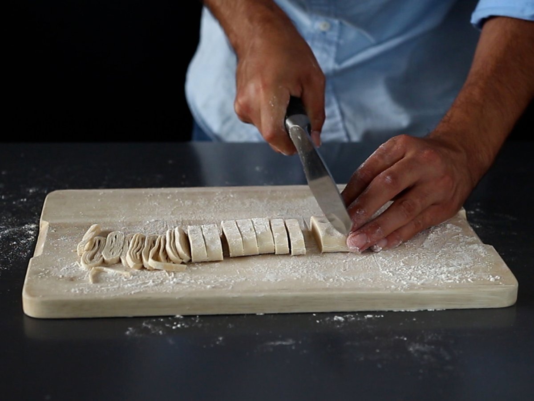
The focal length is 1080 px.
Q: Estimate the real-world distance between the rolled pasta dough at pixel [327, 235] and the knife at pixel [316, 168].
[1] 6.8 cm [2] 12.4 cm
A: [1]
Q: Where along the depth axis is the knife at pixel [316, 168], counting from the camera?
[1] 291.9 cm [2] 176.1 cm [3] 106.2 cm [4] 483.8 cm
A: [3]
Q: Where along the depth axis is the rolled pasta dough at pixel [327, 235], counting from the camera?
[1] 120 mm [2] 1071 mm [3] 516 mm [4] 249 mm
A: [2]
